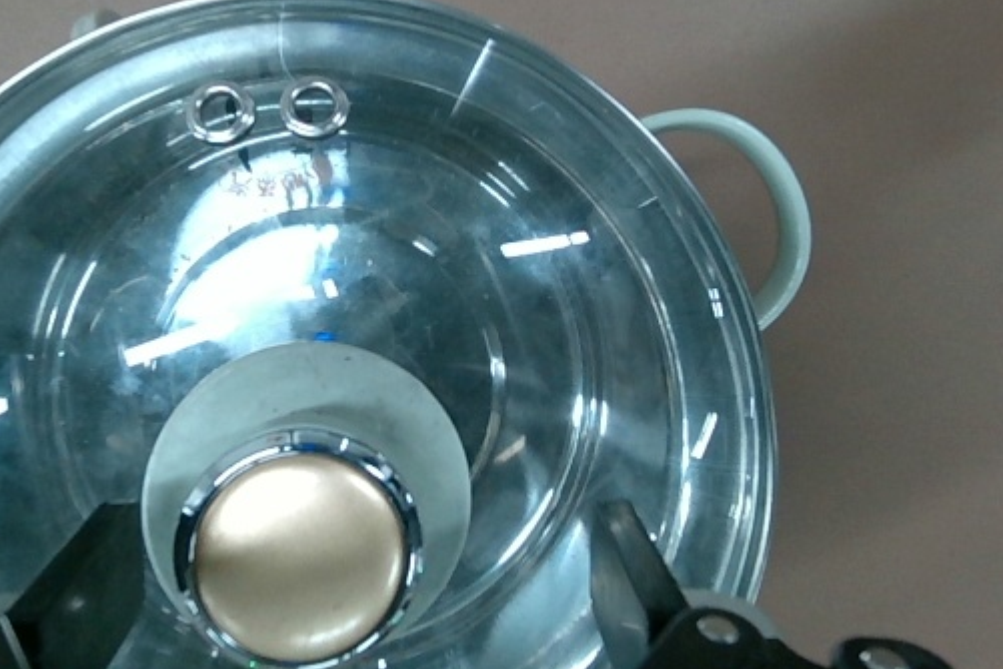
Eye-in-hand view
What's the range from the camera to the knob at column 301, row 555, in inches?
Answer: 5 in
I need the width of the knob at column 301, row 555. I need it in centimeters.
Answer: 4 cm
